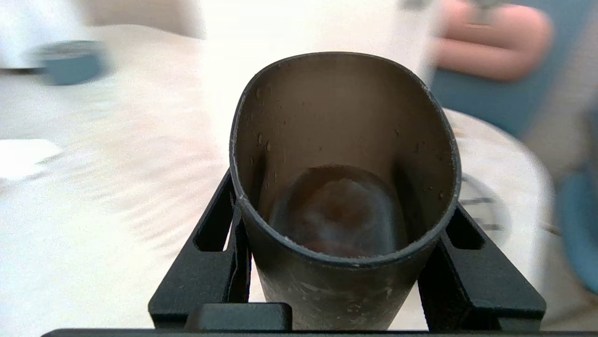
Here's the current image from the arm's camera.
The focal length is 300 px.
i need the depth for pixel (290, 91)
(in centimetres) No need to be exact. 13 cm
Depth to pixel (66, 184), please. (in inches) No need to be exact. 16 in
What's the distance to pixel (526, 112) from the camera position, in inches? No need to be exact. 40 in
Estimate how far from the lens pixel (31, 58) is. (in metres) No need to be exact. 0.62 m
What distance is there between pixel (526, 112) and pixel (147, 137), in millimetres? 1144 mm
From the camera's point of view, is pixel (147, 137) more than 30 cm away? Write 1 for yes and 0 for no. 1
